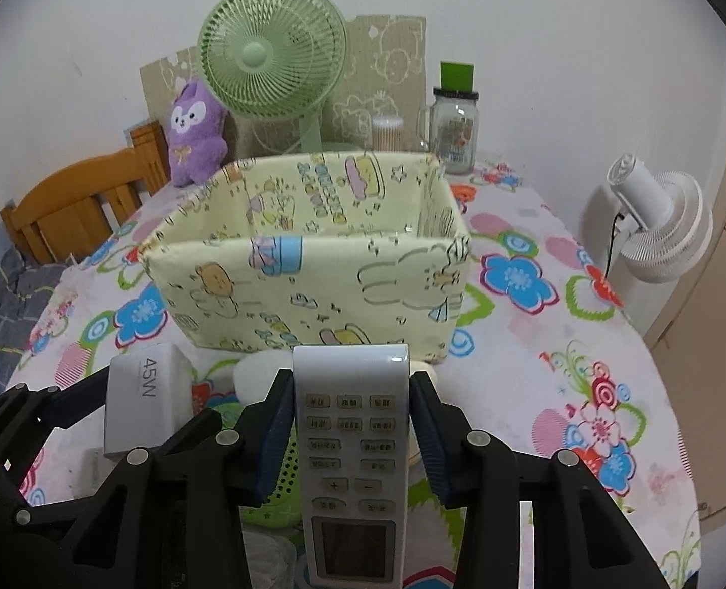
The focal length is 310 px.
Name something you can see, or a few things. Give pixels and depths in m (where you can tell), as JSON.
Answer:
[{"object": "green perforated basket", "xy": [288, 470]}, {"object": "white remote control", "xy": [354, 450], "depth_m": 0.101}, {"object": "charger box", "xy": [148, 405], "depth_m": 0.108}]

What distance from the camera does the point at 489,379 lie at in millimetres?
196

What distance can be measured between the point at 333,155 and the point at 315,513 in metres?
0.263

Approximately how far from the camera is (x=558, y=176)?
57.6cm

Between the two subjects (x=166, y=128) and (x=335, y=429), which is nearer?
(x=335, y=429)

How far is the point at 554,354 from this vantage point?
0.671ft

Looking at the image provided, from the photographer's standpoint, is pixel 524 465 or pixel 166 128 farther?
pixel 166 128

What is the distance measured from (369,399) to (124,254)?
0.430m

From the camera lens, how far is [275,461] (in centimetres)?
7.7

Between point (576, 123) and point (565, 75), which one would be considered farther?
point (576, 123)

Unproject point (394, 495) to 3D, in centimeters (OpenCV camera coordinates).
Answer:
(1.2, 7.3, 9.5)

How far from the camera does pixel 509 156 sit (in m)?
0.562

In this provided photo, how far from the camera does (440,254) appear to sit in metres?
0.143

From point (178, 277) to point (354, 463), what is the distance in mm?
138

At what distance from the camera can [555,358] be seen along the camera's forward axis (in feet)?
0.662

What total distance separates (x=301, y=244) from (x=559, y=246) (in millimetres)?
314

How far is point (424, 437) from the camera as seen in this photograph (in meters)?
0.086

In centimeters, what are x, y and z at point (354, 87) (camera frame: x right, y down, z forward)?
(-1.2, -39.0, 48.8)
